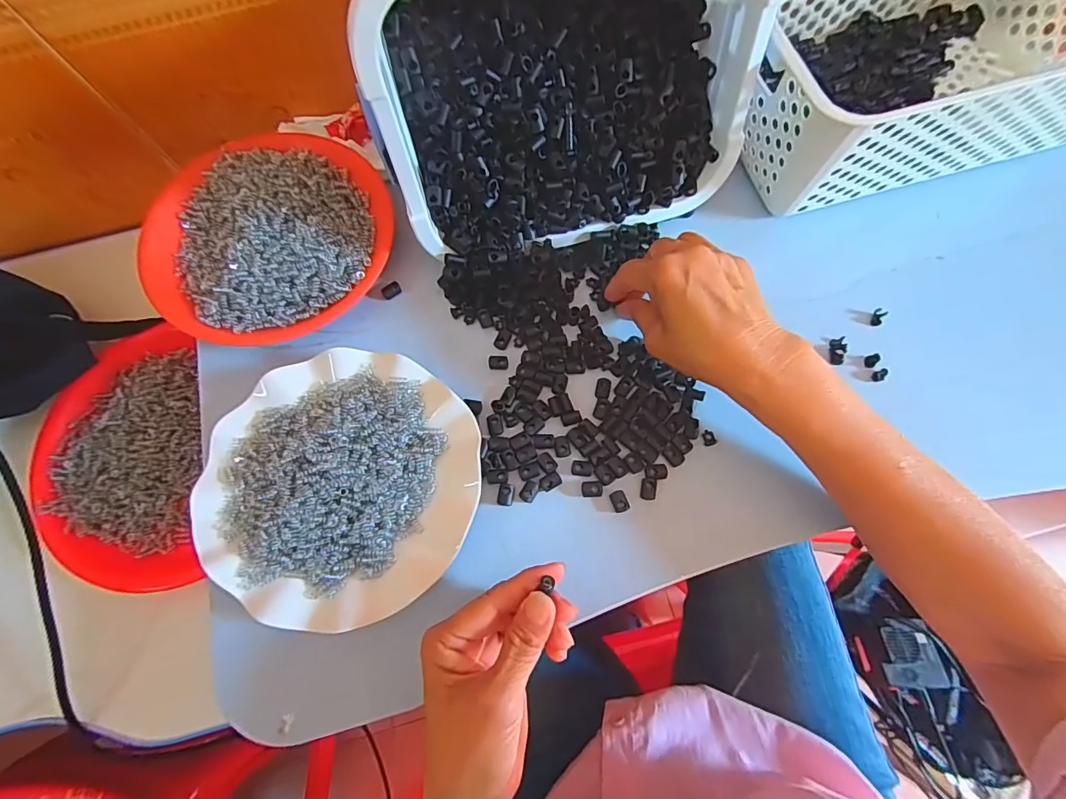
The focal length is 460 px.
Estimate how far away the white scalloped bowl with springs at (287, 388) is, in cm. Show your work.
Endpoints: (190, 495), (481, 493)
True size ~ 20.1 cm
Size in the image = sqrt((481 - 190)**2 + (495 - 493)**2) = 291 px
Distance = focal length * true size / size in the image = 460 * 20.1 / 291 = 31.8 cm
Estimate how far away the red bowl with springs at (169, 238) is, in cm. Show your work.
Endpoints: (139, 238), (394, 238)
True size ~ 21.1 cm
Size in the image = 394 - 139 = 255 px
Distance = focal length * true size / size in the image = 460 * 21.1 / 255 = 38.1 cm
